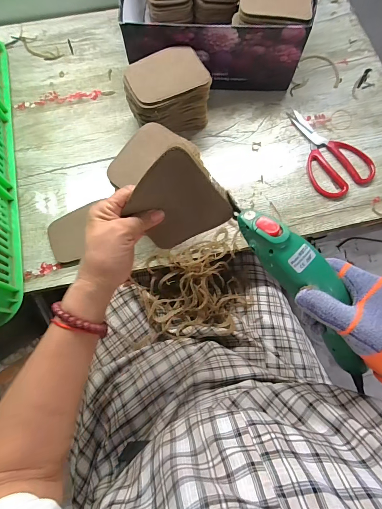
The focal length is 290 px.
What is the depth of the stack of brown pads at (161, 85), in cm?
50.2
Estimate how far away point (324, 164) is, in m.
0.516
